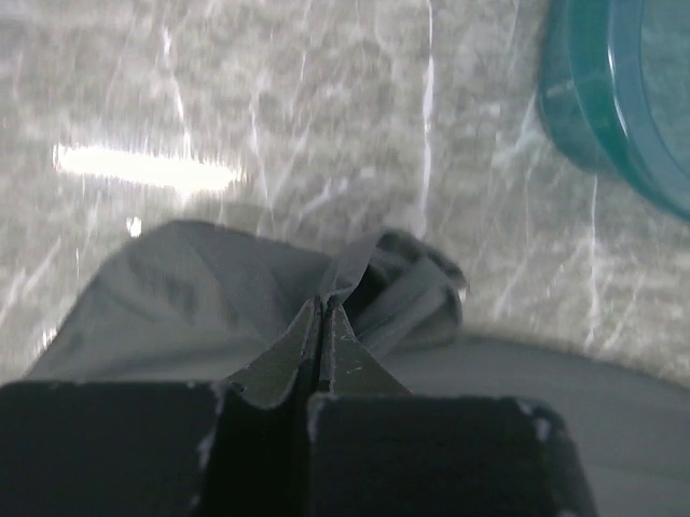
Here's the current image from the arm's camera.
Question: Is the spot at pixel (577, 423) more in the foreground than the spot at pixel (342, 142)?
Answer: No.

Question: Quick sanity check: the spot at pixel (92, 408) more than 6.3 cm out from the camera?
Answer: No.

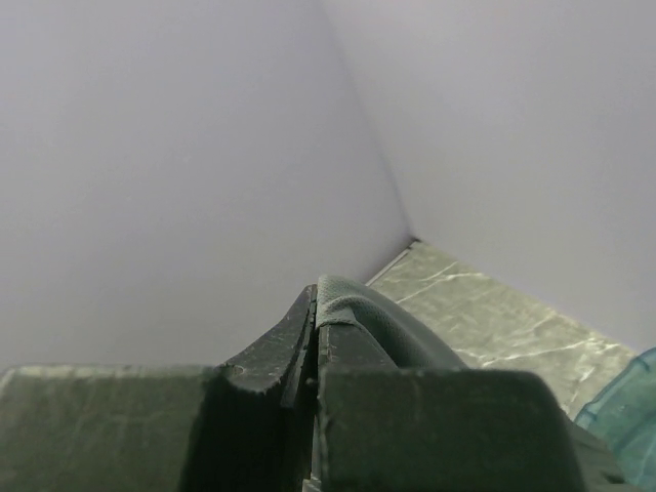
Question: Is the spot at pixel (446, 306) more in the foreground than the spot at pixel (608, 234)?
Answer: No.

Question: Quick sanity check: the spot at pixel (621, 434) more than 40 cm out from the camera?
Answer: Yes.

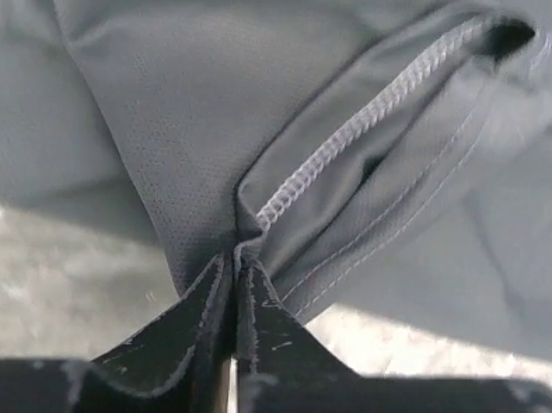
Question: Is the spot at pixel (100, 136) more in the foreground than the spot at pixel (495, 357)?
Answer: Yes.

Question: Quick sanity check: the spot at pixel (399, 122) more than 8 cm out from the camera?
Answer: Yes.

